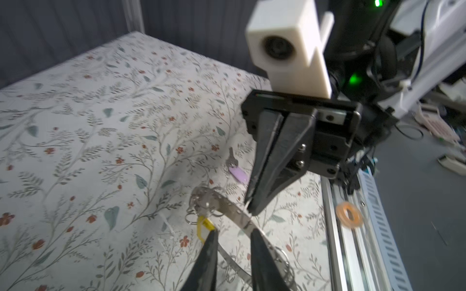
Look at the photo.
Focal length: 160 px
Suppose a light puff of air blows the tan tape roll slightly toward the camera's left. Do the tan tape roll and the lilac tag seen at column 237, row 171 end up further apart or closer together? Closer together
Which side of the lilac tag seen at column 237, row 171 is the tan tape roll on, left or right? Right
